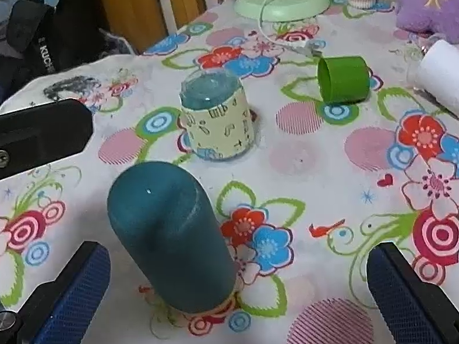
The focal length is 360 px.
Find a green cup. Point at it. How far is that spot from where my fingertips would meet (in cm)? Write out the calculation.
Where the fingertips would meet: at (240, 248), depth ≈ 12.9 cm
Green cup: at (342, 77), depth ≈ 36.6 cm
Ahead = object depth - fingertip depth = 36.6 - 12.9 = 23.7 cm
Right of the fingertips ≈ 11.0 cm
Down from the fingertips ≈ -11.3 cm
Straight-line distance = √(ahead² + right² + down²) = √(23.7² + 11.0² + (-11.3)²) = 28.5 cm
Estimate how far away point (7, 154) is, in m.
0.086
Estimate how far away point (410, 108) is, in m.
0.376
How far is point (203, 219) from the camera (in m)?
0.187
